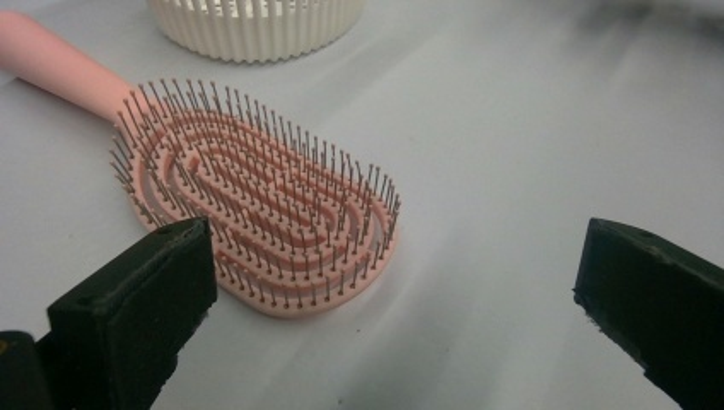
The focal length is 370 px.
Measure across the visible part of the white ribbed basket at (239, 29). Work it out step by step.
True span ≈ 11.2 cm
Opposite edges: (163, 30), (345, 30)
Span in pixels = 345 - 163 = 182 px
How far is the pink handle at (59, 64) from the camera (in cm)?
18.5
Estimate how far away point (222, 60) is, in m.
0.226
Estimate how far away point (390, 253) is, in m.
0.164
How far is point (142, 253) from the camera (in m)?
0.069
